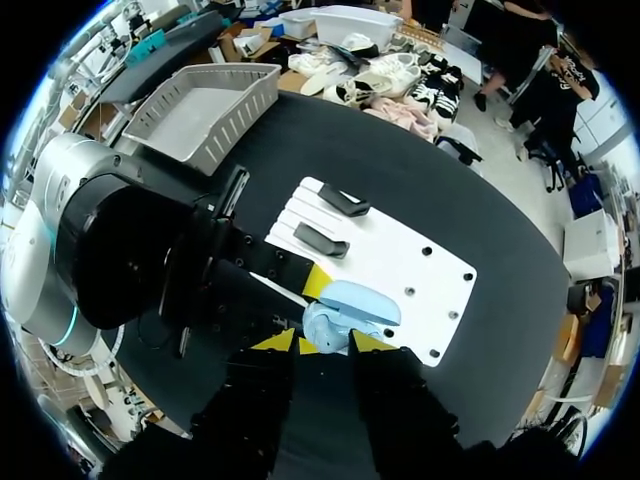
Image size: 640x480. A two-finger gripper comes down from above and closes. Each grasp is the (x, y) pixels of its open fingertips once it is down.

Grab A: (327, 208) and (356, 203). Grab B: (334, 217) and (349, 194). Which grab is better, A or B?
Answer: B

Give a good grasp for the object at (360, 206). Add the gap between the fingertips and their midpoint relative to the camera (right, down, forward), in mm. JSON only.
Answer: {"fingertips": [[335, 219], [349, 193]], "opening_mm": 43, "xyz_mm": [24, -60, 275]}

